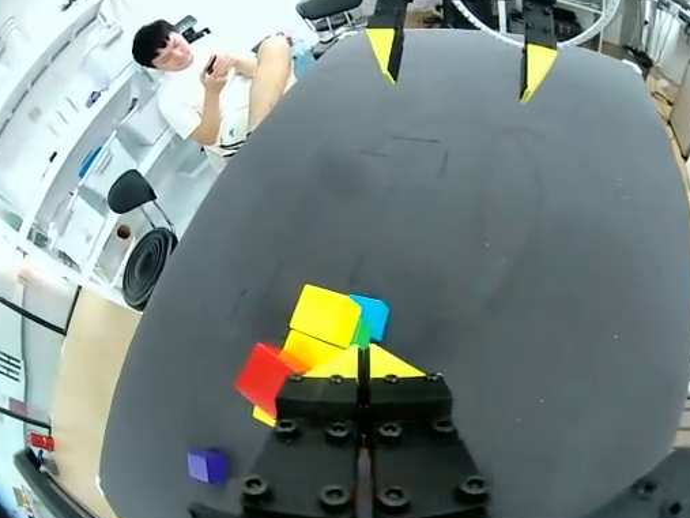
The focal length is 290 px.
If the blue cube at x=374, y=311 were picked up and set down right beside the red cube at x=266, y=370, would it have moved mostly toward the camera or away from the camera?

Toward the camera

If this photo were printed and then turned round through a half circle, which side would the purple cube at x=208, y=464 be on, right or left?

Right

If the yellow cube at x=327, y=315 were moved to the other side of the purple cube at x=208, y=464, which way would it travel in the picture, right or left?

Left

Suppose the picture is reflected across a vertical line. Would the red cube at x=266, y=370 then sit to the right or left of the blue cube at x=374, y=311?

Right

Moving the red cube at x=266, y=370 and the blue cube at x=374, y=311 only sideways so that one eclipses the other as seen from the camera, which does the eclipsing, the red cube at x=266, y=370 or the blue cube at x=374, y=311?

The red cube

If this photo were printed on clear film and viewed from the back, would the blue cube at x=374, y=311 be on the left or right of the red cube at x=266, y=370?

Left

